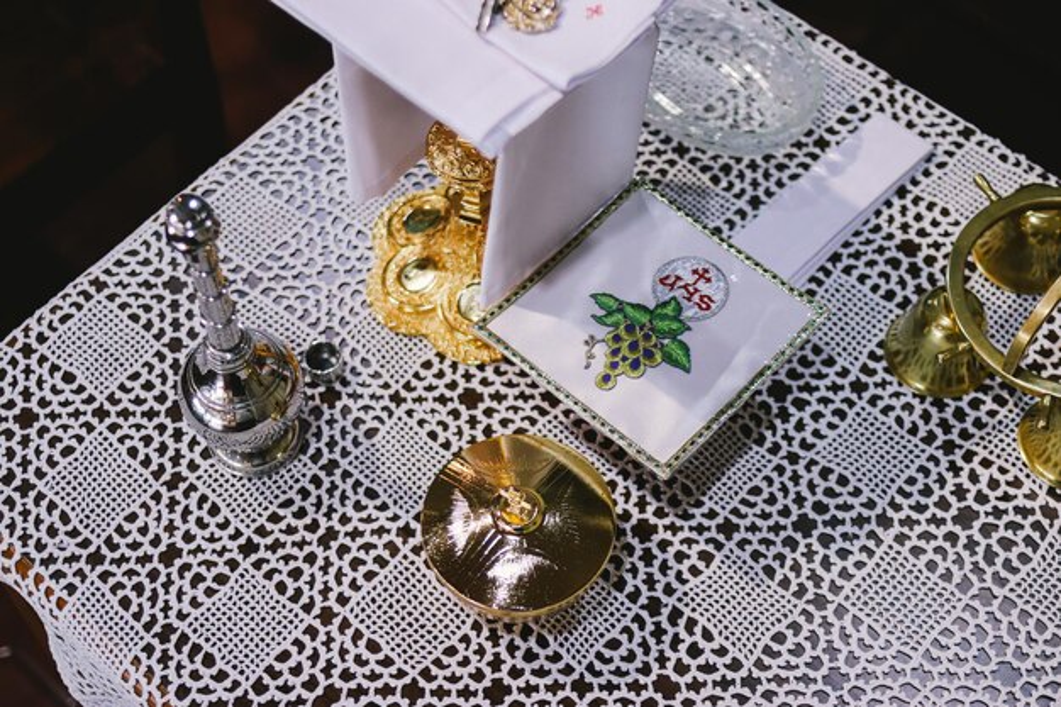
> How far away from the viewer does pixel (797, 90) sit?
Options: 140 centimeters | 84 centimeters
140 centimeters
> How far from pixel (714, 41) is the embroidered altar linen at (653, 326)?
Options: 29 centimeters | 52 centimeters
29 centimeters
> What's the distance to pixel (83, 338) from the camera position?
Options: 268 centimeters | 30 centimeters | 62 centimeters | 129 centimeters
129 centimeters
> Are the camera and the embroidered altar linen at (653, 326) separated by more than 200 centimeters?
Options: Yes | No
No
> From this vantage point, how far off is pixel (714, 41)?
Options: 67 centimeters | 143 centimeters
143 centimeters
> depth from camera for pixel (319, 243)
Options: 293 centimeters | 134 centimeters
134 centimeters
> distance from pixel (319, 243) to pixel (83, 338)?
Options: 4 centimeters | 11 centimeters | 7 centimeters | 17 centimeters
17 centimeters
